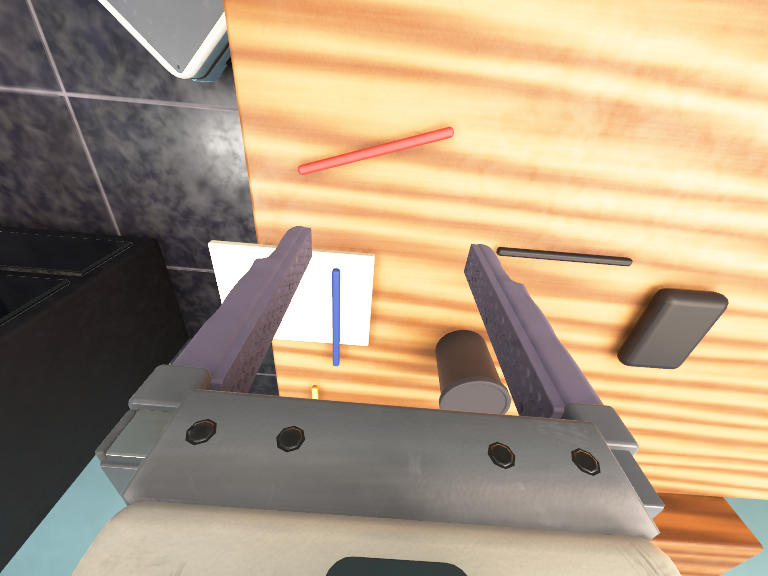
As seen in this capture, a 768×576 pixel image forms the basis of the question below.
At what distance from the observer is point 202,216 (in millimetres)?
1199

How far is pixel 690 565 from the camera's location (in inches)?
28.29

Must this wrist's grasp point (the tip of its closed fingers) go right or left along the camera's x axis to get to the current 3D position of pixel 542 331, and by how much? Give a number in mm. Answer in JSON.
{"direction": "right", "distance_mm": 49}

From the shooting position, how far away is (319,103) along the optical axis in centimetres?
34.1

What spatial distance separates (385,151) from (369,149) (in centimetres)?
1.8

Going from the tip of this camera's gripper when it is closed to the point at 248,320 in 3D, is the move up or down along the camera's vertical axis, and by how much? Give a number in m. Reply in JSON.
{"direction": "down", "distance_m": 0.030}

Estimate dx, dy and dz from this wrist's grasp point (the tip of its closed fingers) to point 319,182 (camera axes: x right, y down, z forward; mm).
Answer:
(-81, -107, 218)

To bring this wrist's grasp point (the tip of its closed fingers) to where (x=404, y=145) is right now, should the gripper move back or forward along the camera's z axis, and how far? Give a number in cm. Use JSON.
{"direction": "forward", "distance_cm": 18.4}

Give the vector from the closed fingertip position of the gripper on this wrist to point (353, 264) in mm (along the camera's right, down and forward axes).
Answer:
(-44, -12, 263)

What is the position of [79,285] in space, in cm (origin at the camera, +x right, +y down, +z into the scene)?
(-90.3, -0.7, 94.9)

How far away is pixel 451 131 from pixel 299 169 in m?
0.174

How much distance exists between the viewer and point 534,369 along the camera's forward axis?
9.1 centimetres

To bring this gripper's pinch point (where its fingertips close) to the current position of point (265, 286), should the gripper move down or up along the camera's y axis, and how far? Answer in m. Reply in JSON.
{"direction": "down", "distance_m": 0.019}

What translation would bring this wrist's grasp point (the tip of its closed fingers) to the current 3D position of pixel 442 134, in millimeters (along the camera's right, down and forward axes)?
(60, -145, 177)

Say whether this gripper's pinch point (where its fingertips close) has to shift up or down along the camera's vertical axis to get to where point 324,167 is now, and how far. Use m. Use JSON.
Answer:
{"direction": "up", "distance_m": 0.118}

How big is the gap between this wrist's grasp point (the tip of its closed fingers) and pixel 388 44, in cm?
26.2

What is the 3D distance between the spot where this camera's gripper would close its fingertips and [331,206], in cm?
25.7

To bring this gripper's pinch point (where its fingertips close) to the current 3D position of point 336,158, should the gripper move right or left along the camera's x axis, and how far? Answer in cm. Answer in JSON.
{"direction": "left", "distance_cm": 5.7}

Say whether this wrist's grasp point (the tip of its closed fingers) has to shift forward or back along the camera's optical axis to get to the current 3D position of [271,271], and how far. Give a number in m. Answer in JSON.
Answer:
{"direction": "back", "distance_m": 0.047}
